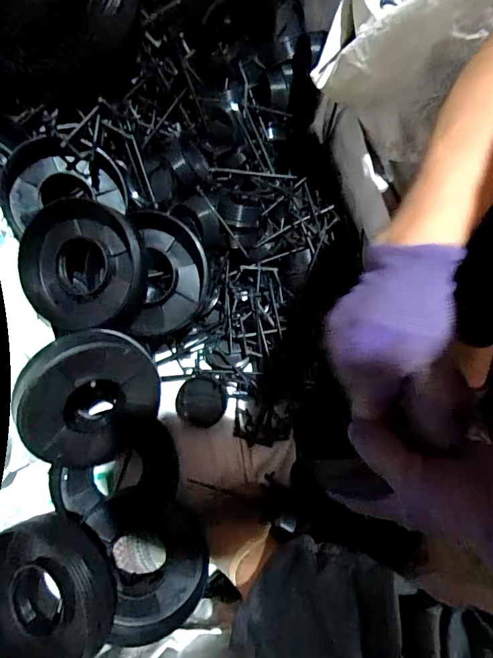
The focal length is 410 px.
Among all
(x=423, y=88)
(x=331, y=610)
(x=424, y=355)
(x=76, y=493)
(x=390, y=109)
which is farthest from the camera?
(x=76, y=493)

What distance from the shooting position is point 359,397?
0.296 m

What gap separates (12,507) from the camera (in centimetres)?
52.9

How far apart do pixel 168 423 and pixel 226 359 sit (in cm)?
11.9

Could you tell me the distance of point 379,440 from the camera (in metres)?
0.284

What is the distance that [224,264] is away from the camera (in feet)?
1.897

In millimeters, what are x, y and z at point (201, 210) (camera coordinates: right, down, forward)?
(-59, -157, 548)

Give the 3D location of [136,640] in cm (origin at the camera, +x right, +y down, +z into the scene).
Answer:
(-11.5, 32.6, 43.3)

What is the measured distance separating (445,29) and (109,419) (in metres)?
0.502

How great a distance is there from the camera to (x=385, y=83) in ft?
1.380

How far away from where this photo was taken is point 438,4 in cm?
33.4

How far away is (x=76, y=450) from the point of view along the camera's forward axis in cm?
45.9

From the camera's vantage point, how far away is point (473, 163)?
262 mm

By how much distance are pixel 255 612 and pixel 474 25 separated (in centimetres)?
53.9

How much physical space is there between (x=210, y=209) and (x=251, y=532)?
0.414 metres

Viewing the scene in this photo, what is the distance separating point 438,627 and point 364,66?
18.68 inches

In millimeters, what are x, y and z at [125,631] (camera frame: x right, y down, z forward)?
(-129, 324, 442)

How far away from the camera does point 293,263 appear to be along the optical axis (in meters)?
0.584

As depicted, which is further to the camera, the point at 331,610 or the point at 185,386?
the point at 185,386

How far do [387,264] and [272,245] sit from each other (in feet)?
1.078

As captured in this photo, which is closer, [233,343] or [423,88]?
[423,88]

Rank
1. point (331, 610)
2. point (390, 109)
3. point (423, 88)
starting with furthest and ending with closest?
point (390, 109) → point (423, 88) → point (331, 610)

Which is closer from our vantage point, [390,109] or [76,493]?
[390,109]
